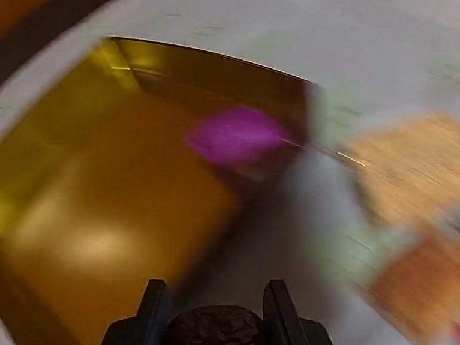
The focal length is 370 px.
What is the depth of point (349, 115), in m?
0.286
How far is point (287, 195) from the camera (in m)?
0.266
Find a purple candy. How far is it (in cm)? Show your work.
Position in the image: (235, 137)
Edge pixels: (200, 155), (271, 117)
Size in the image = sqrt((271 - 200)**2 + (155 - 117)**2) = 81 px
Actual size ~ 6.3 cm
Depth = focal length * actual size / size in the image = 370 * 6.3 / 81 = 28.8 cm
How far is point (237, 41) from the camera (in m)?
0.386
